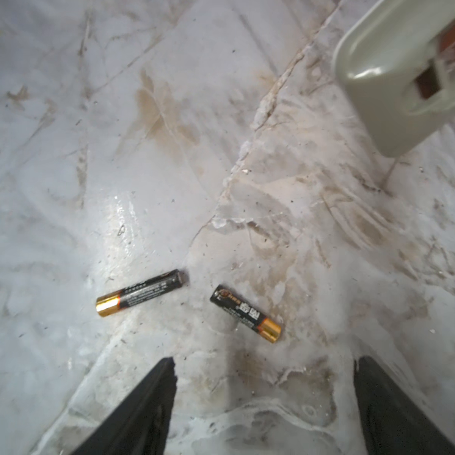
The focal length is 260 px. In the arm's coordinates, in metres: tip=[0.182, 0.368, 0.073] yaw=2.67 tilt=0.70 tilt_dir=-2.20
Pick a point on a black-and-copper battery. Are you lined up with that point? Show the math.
Black-and-copper battery: at (250, 316)
Spot straight below the gripper: (250, 340)
Gap right in the picture ≈ -0.001 m
Gap up in the picture ≈ 0.014 m
Picture right, in the arm's axes = (cos(yaw), sin(yaw)) = (cos(2.67), sin(2.67)) = (-0.891, 0.454)
Picture up, in the arm's axes = (-sin(yaw), cos(yaw)) = (-0.454, -0.891)
Move = gap right × picture right + gap up × picture up = -0.001 × (-0.891, 0.454) + 0.014 × (-0.454, -0.891) = (-0.005, -0.013) m
Goal = tip + move = (0.182, 0.368) + (-0.005, -0.013) = (0.177, 0.355) m
Distance to move = √((-0.005)² + (-0.013)²) = 0.014 m
Lined up (within 0.02 m)? 0.014 < 0.02, so yes
